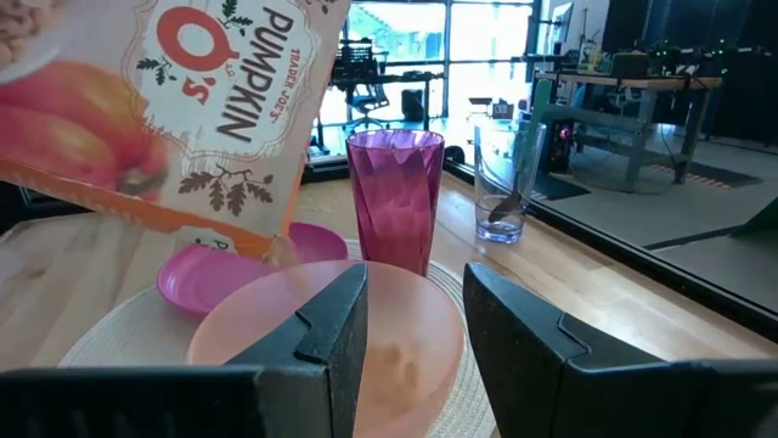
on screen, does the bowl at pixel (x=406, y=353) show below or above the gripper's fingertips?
below
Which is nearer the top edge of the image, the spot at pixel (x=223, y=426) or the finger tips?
the finger tips
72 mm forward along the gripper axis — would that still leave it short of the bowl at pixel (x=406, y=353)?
yes
